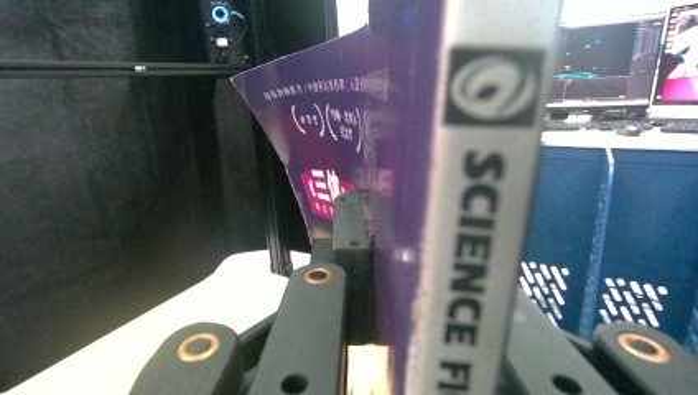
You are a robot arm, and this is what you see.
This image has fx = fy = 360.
The actual distance between the spot at column 172, row 162 and the spot at column 28, row 145 is close to 16.9 inches.
Out of the spot at column 134, row 287 and the spot at column 224, row 239, the one further from the camera is the spot at column 224, row 239.
The spot at column 56, row 190 has a depth from the camera of 42.1 inches.
Of the spot at column 45, row 176 and the spot at column 656, row 255, the one sitting further away is the spot at column 45, row 176.
The distance from the spot at column 56, row 190 to the spot at column 134, row 287 is 17.1 inches.
The difference in camera distance, the spot at column 172, row 162 minus the spot at column 28, row 145, is 14.3 inches.
